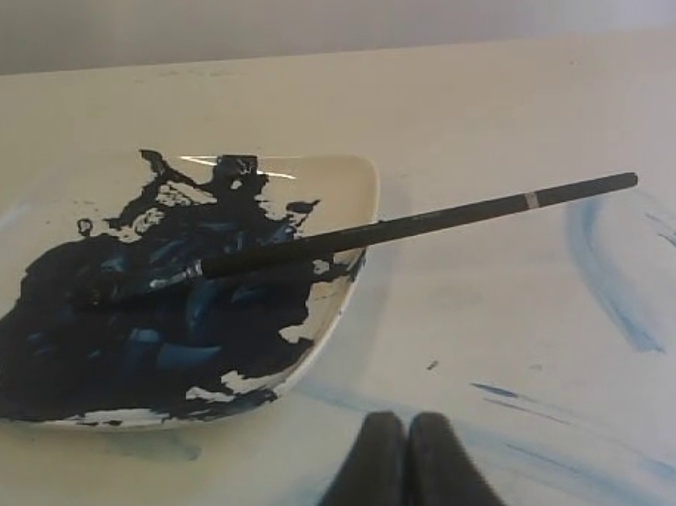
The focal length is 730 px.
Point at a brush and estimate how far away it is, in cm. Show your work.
Location: (114, 288)
Endpoints: (77, 296), (634, 185)
Span in pixels = sqrt((634 - 77)^2 + (296 - 185)^2) = 568 px
Physical span: about 32.3 cm
Distance = focal length * physical span / span in pixels = 730 * 32.3 / 568 = 41.5 cm
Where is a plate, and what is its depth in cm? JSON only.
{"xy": [15, 350], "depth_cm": 38.0}
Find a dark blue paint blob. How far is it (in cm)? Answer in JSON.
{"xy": [67, 359], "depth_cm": 37.1}
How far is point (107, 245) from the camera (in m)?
0.45
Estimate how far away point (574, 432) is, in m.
0.32
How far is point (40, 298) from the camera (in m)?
0.41
